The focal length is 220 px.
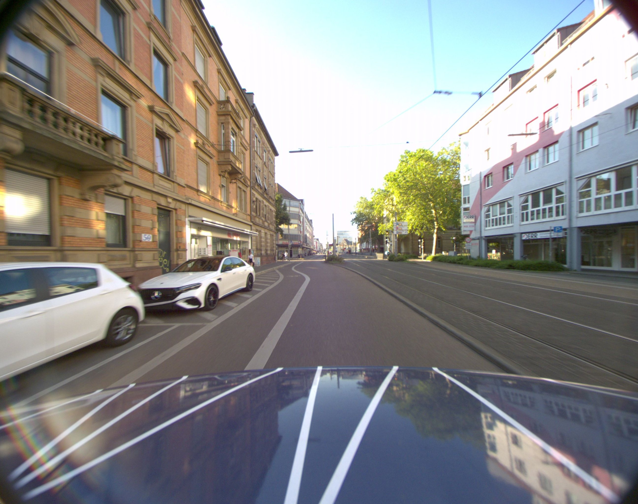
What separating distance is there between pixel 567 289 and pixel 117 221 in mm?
18736

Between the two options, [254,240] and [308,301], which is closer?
[308,301]

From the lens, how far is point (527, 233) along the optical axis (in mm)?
19250

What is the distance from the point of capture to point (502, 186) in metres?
21.5

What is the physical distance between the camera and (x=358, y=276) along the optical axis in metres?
14.2

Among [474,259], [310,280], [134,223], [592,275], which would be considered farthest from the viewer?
[474,259]

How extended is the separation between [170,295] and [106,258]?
514 centimetres

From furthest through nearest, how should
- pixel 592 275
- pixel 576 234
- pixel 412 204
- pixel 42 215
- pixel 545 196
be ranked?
pixel 412 204 → pixel 545 196 → pixel 576 234 → pixel 592 275 → pixel 42 215

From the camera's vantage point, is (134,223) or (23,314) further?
(134,223)

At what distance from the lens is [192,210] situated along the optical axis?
43.1 feet

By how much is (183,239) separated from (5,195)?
6681 millimetres

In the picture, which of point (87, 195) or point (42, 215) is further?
point (87, 195)

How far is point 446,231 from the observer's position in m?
44.1

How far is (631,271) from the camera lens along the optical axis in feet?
48.6

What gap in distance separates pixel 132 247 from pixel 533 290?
15824 millimetres

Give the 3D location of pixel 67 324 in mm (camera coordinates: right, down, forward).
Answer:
(-3457, 955, 3060)

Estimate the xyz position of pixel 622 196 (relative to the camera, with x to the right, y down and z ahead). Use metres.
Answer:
(17.29, -3.35, 12.84)

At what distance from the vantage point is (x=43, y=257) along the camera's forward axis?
636 centimetres

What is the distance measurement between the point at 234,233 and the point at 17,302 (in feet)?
55.7

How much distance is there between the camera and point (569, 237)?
1550 centimetres

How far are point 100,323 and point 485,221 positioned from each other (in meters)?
29.6

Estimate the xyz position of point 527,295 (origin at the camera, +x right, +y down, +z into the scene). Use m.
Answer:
(7.07, 1.40, 7.66)

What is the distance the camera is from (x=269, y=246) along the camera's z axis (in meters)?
30.5
